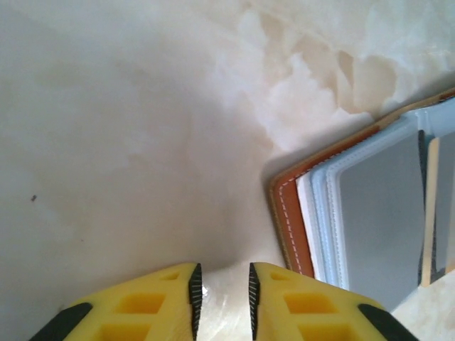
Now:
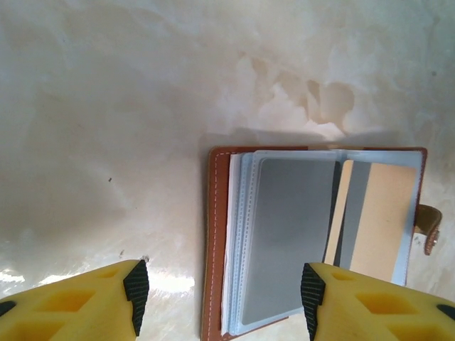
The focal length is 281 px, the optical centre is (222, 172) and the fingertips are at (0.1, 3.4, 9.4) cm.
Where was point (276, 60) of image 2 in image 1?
[295, 18]
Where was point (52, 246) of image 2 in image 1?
out of view
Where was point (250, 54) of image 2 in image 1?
[259, 6]
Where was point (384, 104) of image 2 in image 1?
[430, 88]
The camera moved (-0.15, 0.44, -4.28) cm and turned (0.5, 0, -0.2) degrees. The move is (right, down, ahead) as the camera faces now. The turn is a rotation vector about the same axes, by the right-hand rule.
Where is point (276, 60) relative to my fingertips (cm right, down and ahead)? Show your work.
Match in image 1: (295, 18)
Lens distortion: small
Corrected for the turn = (295, 18) rotated by (-0.5, 0, 0.2) degrees = (295, 21)
Disparity in y = 21 - 60 = -39 px
Pixels from centre = 21 - 172 = -151 px
Depth = (focal length × move down - pixels from centre × move ahead) / disparity = (281 × 0.44 - (-151) × (-4.28)) / (-39) = (123.64 - 646.28) / (-39) = -522.64 / (-39) = 13.4 cm
Right of the camera = (x - centre x) × depth / focal length = (276 - 222) × 13.4 / 281 = 2.6 cm
Down from the camera = (y - centre y) × depth / focal length = (60 - 172) × 13.4 / 281 = -5.3 cm
Offset = (right, down, depth) - fingertips = (2.6, -5.3, 13.4) - (0.1, 3.4, 9.4) = (2.5, -8.7, 4.0) cm
Is that point where the fingertips would close? no
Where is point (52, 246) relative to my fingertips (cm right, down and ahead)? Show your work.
Match in image 1: out of view, so can't triangulate
Depth by eye ≈ 10.4 cm
Right of the camera = (x - centre x) × depth / focal length = (52 - 222) × 10.4 / 281 = -6.3 cm
Down from the camera = (y - centre y) × depth / focal length = (246 - 172) × 10.4 / 281 = 2.7 cm
Offset = (right, down, depth) - fingertips = (-6.3, 2.7, 10.4) - (0.1, 3.4, 9.4) = (-6.4, -0.7, 1.0) cm
Is that point where the fingertips would close? no
